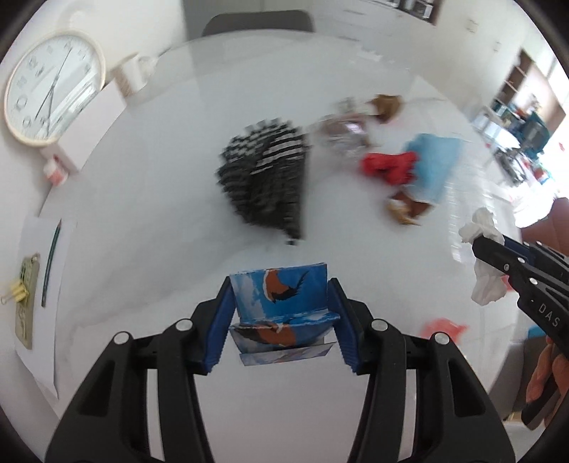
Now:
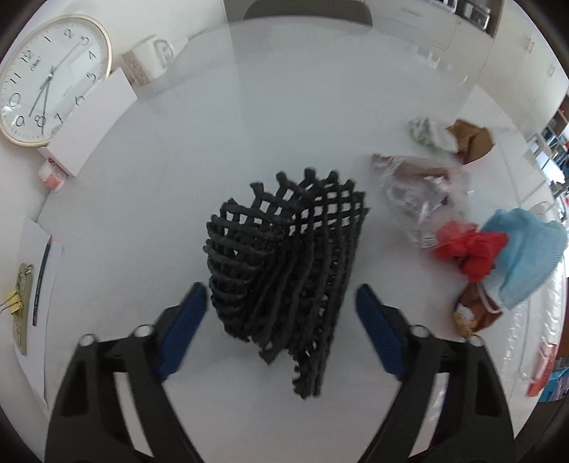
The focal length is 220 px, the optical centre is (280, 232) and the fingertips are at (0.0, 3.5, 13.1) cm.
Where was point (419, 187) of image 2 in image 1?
[345, 136]
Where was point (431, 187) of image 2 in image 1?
[351, 132]
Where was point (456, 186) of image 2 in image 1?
[369, 130]
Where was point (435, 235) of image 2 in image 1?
[360, 160]
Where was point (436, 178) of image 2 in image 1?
[352, 124]
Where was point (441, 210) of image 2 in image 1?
[363, 149]
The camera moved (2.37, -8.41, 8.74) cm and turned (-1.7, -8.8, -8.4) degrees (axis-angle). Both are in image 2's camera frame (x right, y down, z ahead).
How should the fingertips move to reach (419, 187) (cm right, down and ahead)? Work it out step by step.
In image 1: (345, 136)
Lens distortion: too large to triangulate
Estimated depth ≈ 17.6 cm
Right of the camera ≈ 13.2 cm
Down from the camera ≈ -4.3 cm
From the fingertips = (right, down, depth) - fingertips = (13.2, -4.3, 17.6) - (0.0, 3.5, 13.1) = (13.2, -7.8, 4.5) cm
If I closed now, would that point be between the fingertips? no
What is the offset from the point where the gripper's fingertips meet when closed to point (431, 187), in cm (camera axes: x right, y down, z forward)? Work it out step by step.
In image 1: (351, 132)
Lens distortion: too large to triangulate
Estimated depth ≈ 16.5 cm
Right of the camera ≈ 14.1 cm
Down from the camera ≈ -4.1 cm
From the fingertips = (right, down, depth) - fingertips = (14.1, -4.1, 16.5) - (0.0, 3.5, 13.1) = (14.1, -7.6, 3.4) cm
If I closed now, would that point be between the fingertips? no
